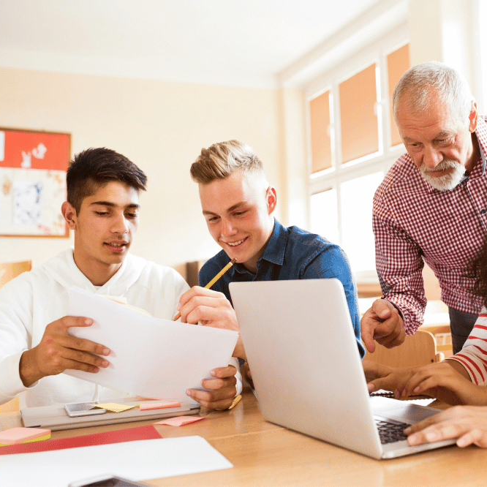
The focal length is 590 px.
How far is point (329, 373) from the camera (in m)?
0.864
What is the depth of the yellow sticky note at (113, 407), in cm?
117.8
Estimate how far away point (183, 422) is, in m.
1.083
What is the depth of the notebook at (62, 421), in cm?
112.0
